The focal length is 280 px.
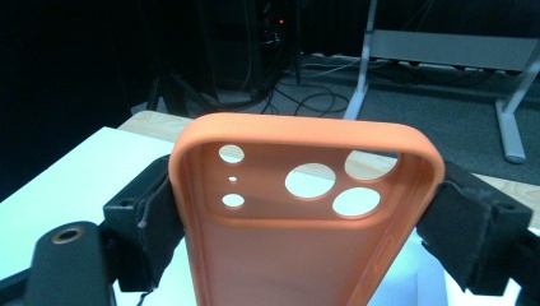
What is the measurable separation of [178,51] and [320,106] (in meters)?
0.86

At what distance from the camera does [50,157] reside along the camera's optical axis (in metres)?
1.08

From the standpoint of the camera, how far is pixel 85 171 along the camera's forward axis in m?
0.45

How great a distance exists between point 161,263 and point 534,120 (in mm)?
1972

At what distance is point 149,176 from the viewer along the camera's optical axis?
7.5cm

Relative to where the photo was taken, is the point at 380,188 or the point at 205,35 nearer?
the point at 380,188

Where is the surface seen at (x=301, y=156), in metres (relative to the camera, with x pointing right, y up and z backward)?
(0.009, -0.001, -0.078)

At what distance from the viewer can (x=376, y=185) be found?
88 mm

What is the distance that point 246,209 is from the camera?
8.9 cm

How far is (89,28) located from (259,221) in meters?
1.38

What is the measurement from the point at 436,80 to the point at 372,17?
71.2cm

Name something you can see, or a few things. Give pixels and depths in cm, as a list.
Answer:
- orange phone case [299,216]: 9.1 cm

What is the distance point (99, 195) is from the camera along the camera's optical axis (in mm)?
407

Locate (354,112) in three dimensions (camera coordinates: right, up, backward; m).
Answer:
(0.477, 0.221, -1.551)

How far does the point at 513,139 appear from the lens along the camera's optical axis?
129.4 cm

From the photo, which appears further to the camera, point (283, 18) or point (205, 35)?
point (283, 18)

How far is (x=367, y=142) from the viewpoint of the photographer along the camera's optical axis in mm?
67

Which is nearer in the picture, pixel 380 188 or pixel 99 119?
pixel 380 188
